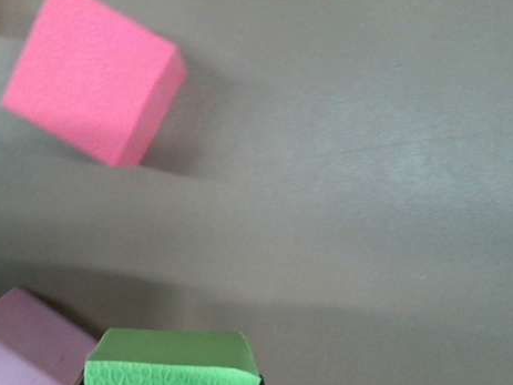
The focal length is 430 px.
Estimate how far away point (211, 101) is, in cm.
24.5
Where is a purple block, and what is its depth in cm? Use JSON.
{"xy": [7, 370], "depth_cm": 21.4}
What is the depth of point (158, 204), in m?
0.256
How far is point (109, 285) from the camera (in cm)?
26.6
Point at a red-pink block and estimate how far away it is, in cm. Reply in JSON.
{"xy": [95, 80], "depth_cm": 18.9}
